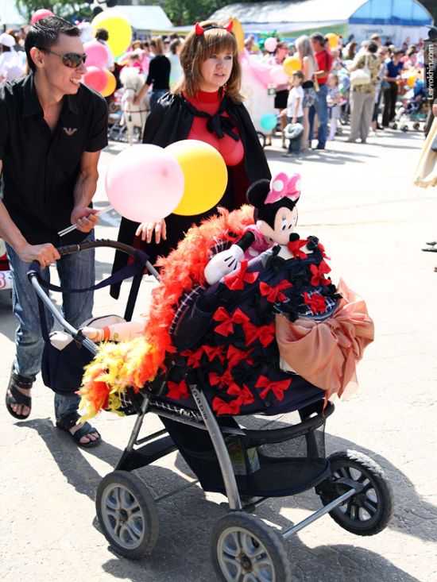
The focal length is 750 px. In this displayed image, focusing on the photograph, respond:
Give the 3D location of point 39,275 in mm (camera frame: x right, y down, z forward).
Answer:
(-744, -63, 3117)

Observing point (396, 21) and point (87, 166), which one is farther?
point (396, 21)

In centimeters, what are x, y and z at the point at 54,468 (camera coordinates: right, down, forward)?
(-77, 83, 354)

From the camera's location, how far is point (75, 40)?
321 centimetres

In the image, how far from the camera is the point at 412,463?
11.6 feet

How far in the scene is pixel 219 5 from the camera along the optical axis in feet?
155

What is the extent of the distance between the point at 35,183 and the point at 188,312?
4.28ft

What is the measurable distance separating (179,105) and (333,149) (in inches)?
435

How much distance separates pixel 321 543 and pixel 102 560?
85cm

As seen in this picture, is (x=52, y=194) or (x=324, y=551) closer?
(x=324, y=551)

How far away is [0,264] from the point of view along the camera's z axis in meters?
5.64

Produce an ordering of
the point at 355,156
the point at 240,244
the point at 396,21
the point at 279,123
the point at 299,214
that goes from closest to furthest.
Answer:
the point at 240,244
the point at 299,214
the point at 355,156
the point at 279,123
the point at 396,21

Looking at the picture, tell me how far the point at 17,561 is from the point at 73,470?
69cm

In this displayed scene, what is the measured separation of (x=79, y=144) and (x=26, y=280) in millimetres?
685

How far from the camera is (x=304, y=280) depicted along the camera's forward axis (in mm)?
2586

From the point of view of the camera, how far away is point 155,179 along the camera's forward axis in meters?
2.81

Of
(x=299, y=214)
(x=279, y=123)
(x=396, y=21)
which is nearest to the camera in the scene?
(x=299, y=214)

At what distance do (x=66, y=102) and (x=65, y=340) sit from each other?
3.56ft

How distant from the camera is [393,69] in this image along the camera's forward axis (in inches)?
694

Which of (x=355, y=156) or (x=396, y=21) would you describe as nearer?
(x=355, y=156)

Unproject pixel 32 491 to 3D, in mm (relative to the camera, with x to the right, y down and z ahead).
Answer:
(-829, 890, 3338)

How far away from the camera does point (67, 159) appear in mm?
3455

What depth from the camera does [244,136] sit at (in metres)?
3.78
